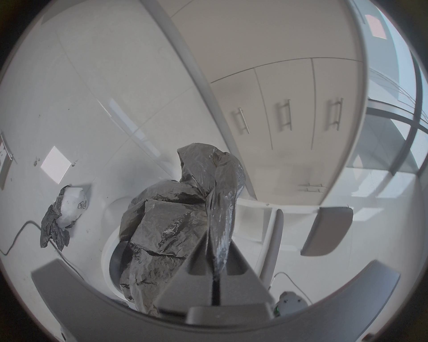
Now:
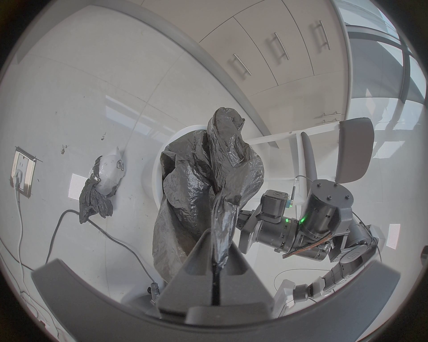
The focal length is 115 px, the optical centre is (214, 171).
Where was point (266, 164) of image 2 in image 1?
[240, 214]
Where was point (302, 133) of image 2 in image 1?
[278, 210]
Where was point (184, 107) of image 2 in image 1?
[170, 149]
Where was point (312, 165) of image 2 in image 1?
[274, 256]
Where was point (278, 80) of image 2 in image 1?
[274, 145]
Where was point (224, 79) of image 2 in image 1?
[222, 127]
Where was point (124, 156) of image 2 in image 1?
[89, 191]
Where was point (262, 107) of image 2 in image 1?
[250, 163]
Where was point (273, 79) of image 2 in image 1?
[269, 143]
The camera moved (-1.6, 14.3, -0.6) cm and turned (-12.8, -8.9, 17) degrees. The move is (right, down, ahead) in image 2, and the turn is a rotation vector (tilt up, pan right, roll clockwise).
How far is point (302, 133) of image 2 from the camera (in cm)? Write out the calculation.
In image 1: (278, 210)
Lens distortion: too large to triangulate
Depth by eye ~ 40.6 cm
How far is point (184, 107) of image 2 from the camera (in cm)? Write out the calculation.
In image 1: (170, 149)
Lens distortion: too large to triangulate
Depth by eye ~ 47.4 cm
